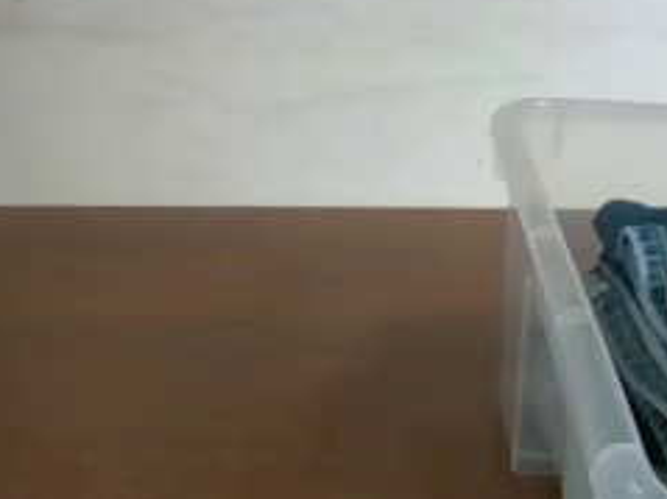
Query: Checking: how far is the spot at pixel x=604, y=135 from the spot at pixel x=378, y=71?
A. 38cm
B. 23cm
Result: B.
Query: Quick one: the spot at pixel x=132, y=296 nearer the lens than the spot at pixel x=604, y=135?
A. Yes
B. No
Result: B.
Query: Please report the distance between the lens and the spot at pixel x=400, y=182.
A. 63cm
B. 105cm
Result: A.
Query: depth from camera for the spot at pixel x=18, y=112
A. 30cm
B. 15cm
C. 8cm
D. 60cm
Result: D.
